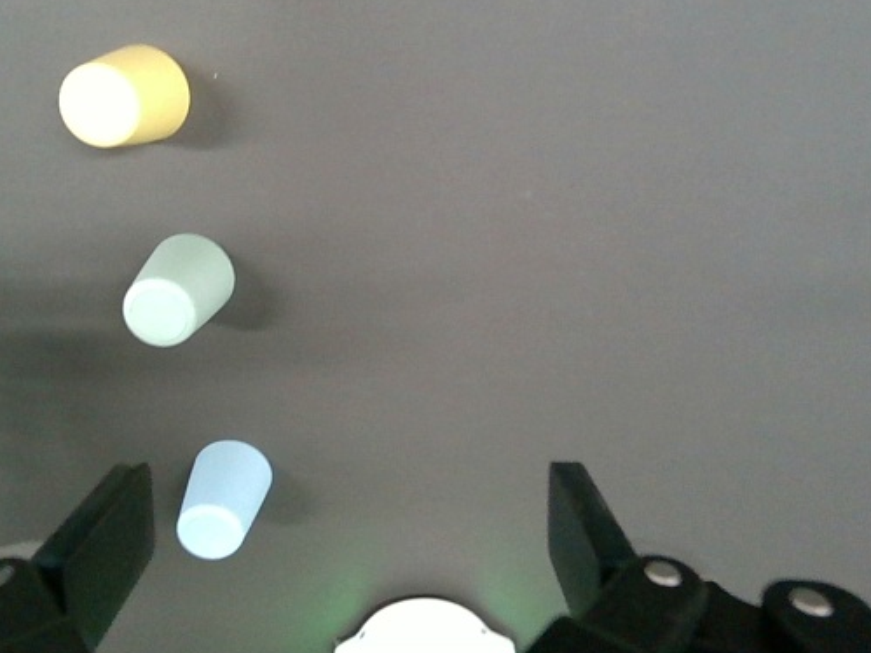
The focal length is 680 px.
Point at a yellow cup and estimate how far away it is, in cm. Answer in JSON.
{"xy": [123, 98], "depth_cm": 46.1}
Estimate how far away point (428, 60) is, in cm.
53.0
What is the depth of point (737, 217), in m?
0.565
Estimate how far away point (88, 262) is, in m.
0.591
